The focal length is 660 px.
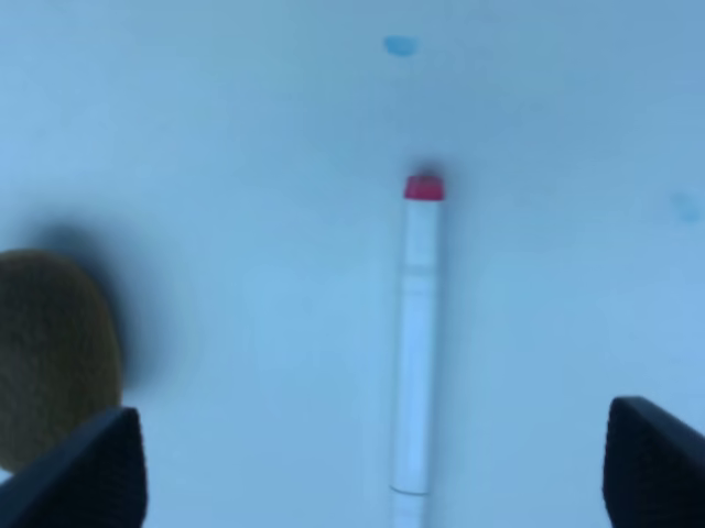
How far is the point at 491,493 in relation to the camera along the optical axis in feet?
0.910

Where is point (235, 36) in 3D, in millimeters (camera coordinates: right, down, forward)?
(-39, -79, 228)

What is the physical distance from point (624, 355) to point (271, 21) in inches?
6.97

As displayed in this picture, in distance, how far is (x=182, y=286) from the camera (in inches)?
10.21

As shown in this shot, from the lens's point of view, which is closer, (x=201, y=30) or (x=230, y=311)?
(x=201, y=30)

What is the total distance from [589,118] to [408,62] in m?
0.065

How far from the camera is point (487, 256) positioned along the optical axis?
24.6cm

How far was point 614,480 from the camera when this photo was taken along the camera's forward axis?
0.112m

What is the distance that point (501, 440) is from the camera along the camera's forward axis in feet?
0.883

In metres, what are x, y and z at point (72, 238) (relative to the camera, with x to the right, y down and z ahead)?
(-0.106, -0.012, 0.256)

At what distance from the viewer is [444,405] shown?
0.267m

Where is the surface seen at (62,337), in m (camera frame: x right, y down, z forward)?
(-0.101, 0.024, 0.235)

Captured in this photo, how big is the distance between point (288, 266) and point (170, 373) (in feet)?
0.226

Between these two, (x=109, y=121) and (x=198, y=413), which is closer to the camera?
(x=109, y=121)

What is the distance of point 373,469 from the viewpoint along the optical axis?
0.279m

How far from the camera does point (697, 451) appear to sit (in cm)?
9.3

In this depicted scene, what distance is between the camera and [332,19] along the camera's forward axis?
22.4 cm

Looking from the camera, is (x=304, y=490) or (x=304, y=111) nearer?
(x=304, y=111)

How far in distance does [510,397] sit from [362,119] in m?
0.123

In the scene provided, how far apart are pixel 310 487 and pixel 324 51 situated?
0.177m

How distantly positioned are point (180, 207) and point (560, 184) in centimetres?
13.9
